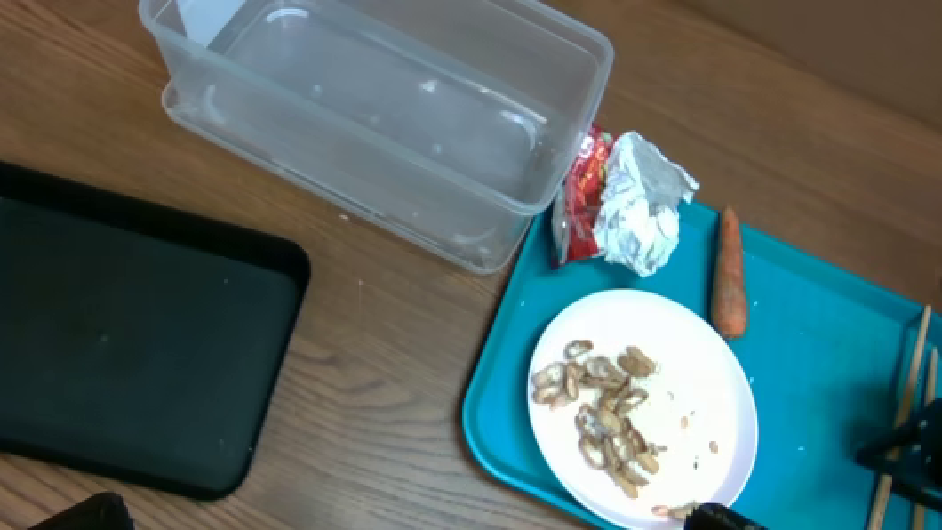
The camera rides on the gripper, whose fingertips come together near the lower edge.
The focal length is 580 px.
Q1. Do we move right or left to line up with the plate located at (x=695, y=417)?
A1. Right.

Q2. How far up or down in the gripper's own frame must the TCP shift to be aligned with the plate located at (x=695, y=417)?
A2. Down: 7.6 inches.

